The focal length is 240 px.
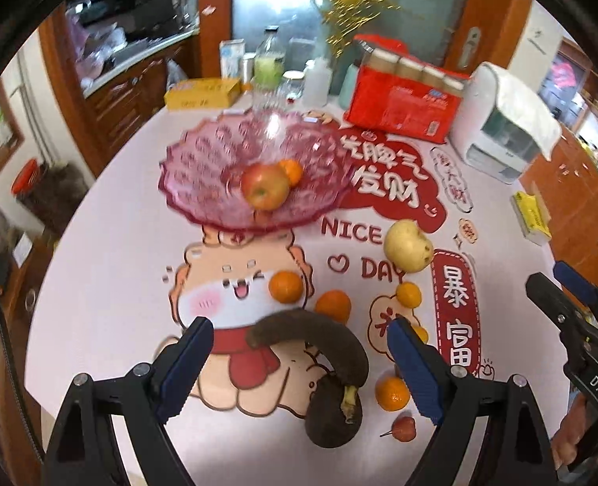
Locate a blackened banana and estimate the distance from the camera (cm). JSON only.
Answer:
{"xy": [323, 343], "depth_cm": 21.3}

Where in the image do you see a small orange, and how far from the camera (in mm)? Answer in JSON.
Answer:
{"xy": [292, 170], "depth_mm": 348}

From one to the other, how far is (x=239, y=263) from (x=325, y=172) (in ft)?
0.604

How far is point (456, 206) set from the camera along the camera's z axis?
16.46 inches

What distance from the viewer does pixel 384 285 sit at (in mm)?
309

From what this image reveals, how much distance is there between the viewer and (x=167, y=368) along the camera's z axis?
69 millimetres

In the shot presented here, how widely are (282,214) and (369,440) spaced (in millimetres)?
311

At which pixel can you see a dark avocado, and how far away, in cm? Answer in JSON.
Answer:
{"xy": [333, 416], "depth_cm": 17.7}

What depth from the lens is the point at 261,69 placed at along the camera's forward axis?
0.479 meters

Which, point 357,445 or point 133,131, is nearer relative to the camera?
point 357,445

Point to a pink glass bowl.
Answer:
(220, 178)

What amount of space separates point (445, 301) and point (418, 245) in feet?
0.359

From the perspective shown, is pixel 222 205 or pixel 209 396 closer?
pixel 209 396

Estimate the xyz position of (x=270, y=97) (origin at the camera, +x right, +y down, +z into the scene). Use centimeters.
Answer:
(-6.6, -34.7, 49.9)

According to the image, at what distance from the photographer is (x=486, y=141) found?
425 millimetres

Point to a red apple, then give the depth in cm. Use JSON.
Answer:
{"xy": [266, 185], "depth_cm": 30.5}

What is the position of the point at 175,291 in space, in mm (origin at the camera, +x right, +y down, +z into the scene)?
(-155, 59, 272)

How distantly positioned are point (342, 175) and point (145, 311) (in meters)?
0.316

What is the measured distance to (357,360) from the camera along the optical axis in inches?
7.55

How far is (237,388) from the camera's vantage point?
0.222m

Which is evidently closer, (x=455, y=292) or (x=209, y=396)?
(x=209, y=396)

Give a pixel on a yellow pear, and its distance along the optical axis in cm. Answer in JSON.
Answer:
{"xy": [409, 246], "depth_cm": 28.2}

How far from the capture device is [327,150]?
365 mm
